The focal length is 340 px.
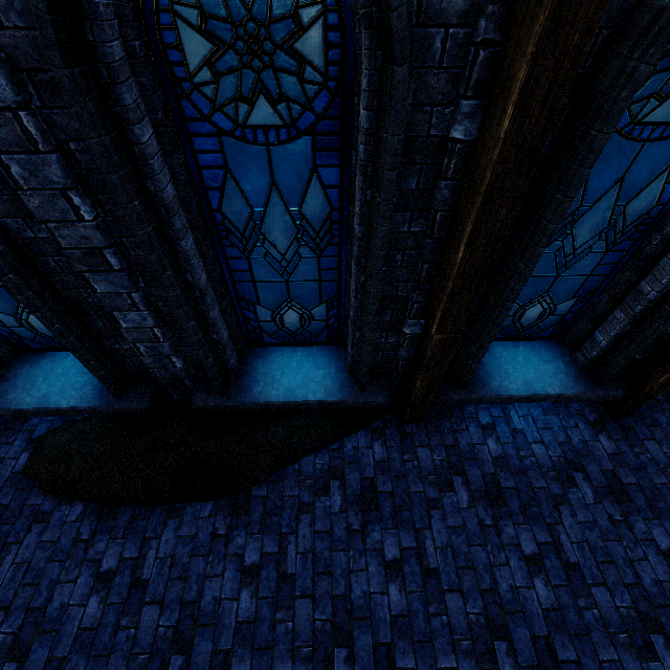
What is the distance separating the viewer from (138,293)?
312cm

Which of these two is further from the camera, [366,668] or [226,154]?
[366,668]

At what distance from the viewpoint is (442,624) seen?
3236mm

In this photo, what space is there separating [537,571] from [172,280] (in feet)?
15.1

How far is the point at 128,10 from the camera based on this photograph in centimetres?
192

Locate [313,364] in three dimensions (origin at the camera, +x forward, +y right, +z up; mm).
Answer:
(4375, -280, -390)

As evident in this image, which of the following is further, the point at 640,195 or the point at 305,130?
the point at 640,195

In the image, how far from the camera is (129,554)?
11.8ft

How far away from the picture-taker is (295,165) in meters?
2.72

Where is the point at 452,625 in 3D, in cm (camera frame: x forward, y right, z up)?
(323, 114, -280)

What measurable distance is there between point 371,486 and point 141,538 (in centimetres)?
262

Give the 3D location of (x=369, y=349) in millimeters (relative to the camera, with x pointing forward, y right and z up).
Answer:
(3506, 356, -148)

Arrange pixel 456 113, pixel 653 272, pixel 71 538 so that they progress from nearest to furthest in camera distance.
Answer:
pixel 456 113 → pixel 653 272 → pixel 71 538

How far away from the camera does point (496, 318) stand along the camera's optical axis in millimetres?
3248

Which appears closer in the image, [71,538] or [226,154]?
[226,154]

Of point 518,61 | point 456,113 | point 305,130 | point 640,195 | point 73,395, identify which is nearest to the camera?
point 518,61

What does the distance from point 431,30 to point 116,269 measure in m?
2.84

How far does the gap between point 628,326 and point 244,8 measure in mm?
4537

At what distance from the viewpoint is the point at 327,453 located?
14.1 ft

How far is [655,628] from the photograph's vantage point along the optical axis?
10.6 ft

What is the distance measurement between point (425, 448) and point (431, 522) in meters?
0.86

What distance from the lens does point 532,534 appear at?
3725mm

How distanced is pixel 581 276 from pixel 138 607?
227 inches
